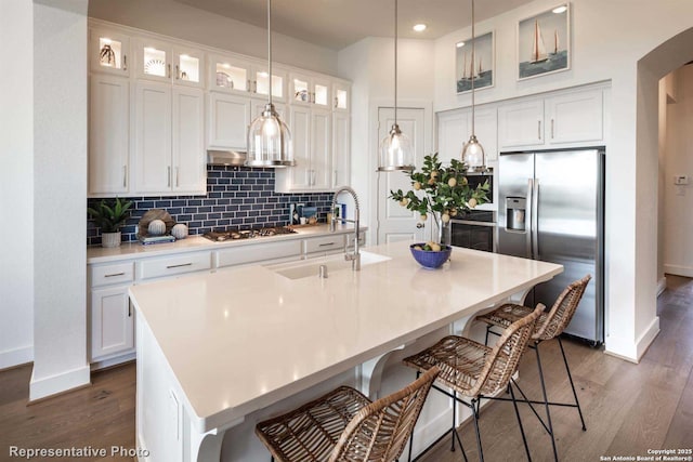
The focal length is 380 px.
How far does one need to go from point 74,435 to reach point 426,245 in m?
2.33

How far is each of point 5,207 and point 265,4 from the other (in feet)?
8.96

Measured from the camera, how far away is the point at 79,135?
2543 millimetres

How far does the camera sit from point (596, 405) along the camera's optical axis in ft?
7.96

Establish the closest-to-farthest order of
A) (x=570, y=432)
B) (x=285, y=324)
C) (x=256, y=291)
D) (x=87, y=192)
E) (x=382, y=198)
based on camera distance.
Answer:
1. (x=285, y=324)
2. (x=256, y=291)
3. (x=570, y=432)
4. (x=87, y=192)
5. (x=382, y=198)

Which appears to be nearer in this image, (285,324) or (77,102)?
(285,324)

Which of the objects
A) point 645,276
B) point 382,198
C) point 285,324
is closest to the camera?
point 285,324

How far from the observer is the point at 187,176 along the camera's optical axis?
3303mm

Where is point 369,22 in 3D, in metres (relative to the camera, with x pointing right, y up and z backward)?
(0.24, 2.16, -3.88)

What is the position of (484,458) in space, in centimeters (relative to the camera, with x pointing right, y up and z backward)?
(72, -119, -196)

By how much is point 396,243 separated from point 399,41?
256 cm

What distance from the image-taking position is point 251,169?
13.0 feet

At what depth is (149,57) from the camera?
307cm

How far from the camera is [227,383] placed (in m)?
0.98

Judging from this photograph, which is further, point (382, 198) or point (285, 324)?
point (382, 198)

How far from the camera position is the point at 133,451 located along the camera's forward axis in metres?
1.98

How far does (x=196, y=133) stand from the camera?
331 cm

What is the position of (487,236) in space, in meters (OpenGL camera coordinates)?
(1.52, -0.06, -4.05)

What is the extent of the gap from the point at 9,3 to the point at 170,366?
3.36m

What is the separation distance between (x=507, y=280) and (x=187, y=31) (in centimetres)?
352

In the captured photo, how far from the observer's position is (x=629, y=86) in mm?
2938

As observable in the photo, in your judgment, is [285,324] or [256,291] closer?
[285,324]

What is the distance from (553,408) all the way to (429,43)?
3.83 metres
